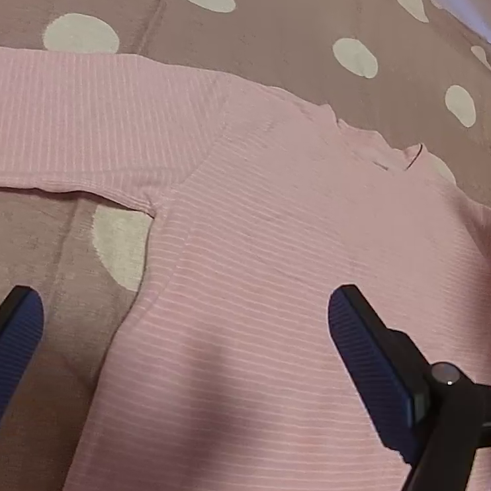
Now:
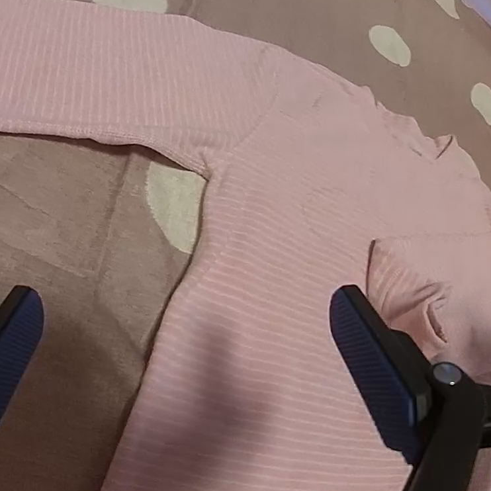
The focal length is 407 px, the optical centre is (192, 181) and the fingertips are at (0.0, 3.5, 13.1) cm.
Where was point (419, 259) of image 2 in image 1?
[381, 275]
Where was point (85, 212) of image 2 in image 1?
[35, 257]
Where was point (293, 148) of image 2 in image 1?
[242, 178]
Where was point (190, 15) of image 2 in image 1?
[140, 52]
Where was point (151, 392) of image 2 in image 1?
[97, 422]
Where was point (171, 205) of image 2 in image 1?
[117, 246]
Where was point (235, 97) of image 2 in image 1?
[182, 132]
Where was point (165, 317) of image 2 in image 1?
[109, 354]
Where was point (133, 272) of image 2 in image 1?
[80, 312]
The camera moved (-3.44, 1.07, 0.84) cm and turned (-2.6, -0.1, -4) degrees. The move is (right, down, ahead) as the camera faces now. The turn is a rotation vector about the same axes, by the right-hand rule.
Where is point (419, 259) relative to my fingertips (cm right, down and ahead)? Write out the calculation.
In image 1: (381, 275)
Lens distortion: too large to triangulate
Estimated depth ≈ 27.7 cm
Right of the camera ≈ 17.7 cm
Down from the camera ≈ 6.1 cm
From the fingertips = (right, down, depth) - fingertips = (17.7, 6.1, 27.7) - (0.0, 3.5, 13.1) = (17.7, 2.6, 14.6) cm
Between the fingers? no
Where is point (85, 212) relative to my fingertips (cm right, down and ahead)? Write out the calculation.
In image 1: (35, 257)
Lens distortion: too large to triangulate
Estimated depth ≈ 20.2 cm
Right of the camera = (x - centre x) · depth / focal length = (85 - 192) · 20.2 / 407 = -5.3 cm
Down from the camera = (y - centre y) · depth / focal length = (212 - 181) · 20.2 / 407 = 1.5 cm
From the fingertips = (right, down, depth) - fingertips = (-5.3, 1.5, 20.2) - (0.0, 3.5, 13.1) = (-5.3, -2.0, 7.1) cm
Between the fingers? no
